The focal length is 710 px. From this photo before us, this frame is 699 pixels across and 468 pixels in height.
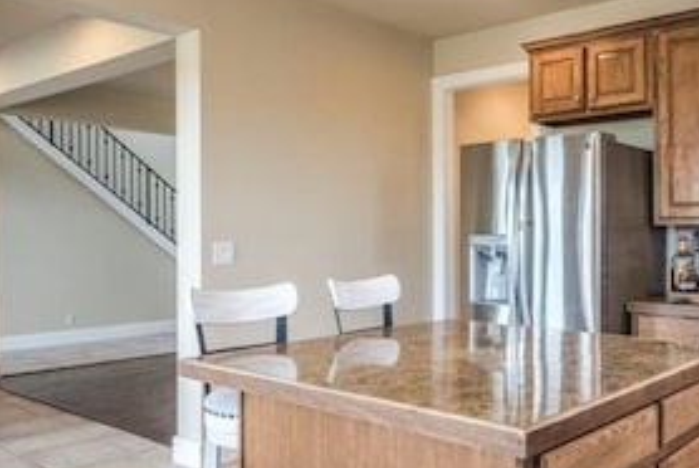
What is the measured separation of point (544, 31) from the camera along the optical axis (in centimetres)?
447

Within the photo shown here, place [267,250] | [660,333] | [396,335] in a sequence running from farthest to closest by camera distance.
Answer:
[267,250] → [660,333] → [396,335]

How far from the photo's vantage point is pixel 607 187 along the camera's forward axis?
3465 millimetres

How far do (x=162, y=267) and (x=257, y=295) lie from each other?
7084 millimetres

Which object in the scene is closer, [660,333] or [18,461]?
[660,333]

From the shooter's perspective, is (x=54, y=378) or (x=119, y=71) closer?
(x=119, y=71)

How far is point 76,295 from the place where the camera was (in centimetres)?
881

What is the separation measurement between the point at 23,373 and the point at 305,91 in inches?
164

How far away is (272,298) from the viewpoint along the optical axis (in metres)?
2.69

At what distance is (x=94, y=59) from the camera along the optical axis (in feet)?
16.2

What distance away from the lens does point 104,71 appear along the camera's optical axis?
16.7 ft

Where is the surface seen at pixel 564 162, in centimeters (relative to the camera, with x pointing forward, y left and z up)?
(362, -116, 38)

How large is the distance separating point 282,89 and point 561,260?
190cm

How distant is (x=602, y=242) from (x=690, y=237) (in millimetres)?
762

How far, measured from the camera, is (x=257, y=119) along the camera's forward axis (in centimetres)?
414

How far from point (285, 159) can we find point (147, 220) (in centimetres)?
553

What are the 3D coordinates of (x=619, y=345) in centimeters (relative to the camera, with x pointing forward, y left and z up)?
(208, -84, -35)

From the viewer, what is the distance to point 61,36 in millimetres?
5312

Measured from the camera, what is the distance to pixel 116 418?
5.16m

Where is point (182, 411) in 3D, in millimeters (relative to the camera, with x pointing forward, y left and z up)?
(4126, 869, -971)

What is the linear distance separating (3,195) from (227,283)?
5.28 metres

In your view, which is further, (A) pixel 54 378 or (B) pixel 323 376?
(A) pixel 54 378

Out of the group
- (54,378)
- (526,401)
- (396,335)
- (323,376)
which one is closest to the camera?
(526,401)
